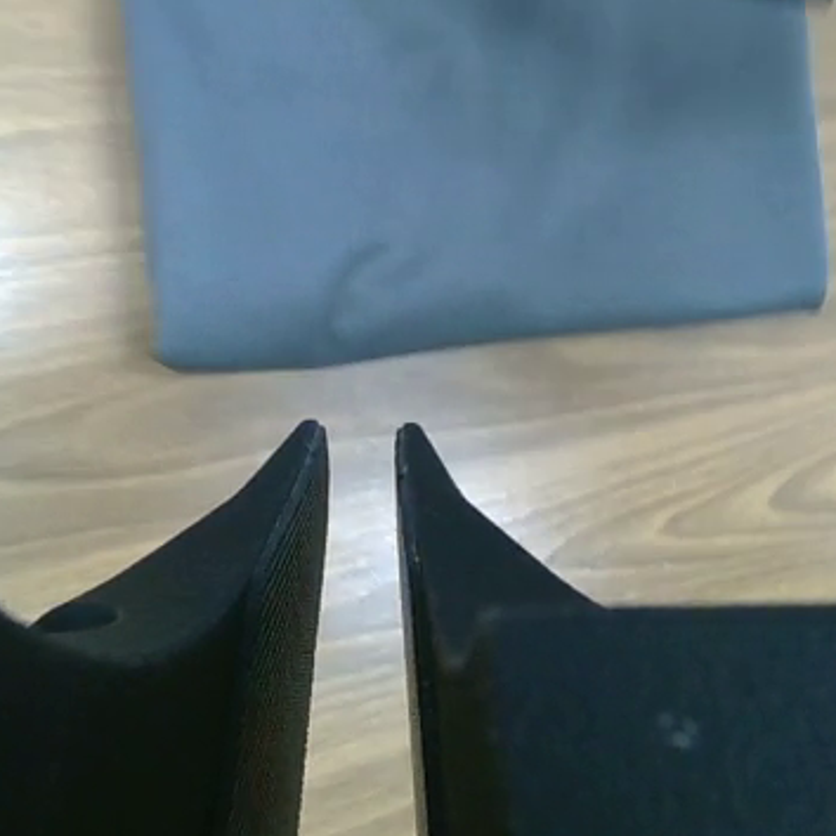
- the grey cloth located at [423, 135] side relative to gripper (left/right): right
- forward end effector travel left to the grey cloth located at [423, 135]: 0.132 meters
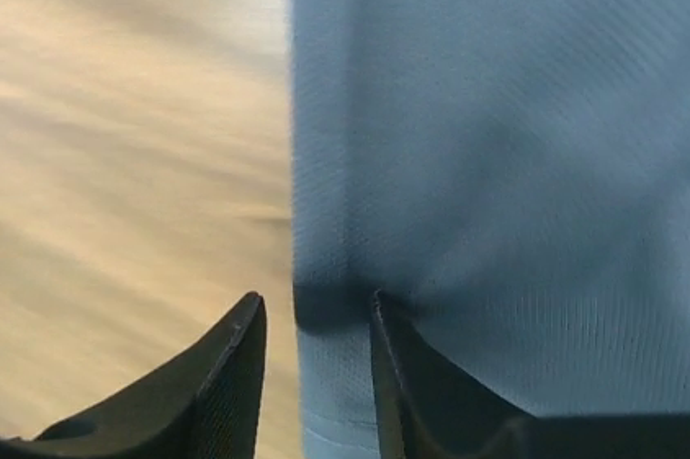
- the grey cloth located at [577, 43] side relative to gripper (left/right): right
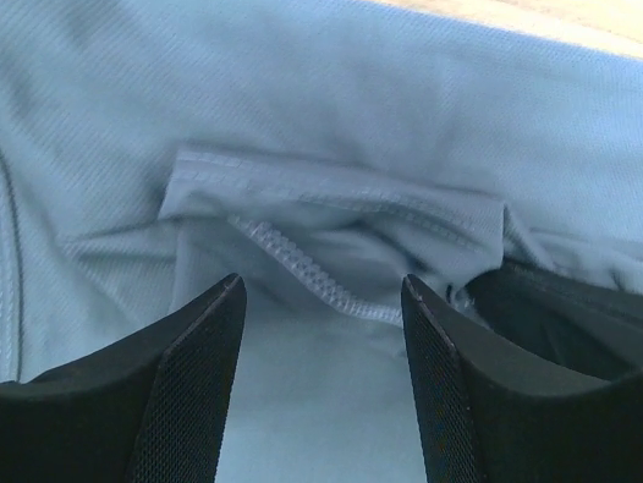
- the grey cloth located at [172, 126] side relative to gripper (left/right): left
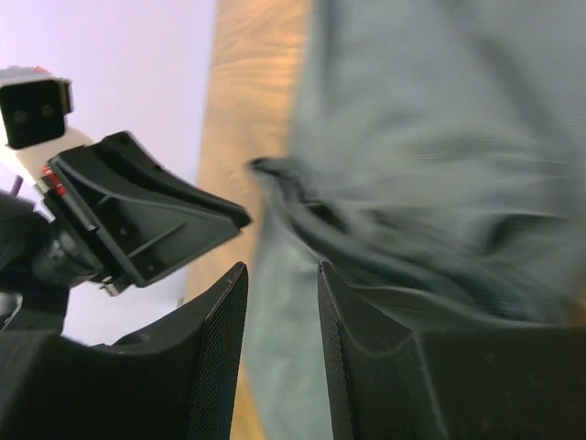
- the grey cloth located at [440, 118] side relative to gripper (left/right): right
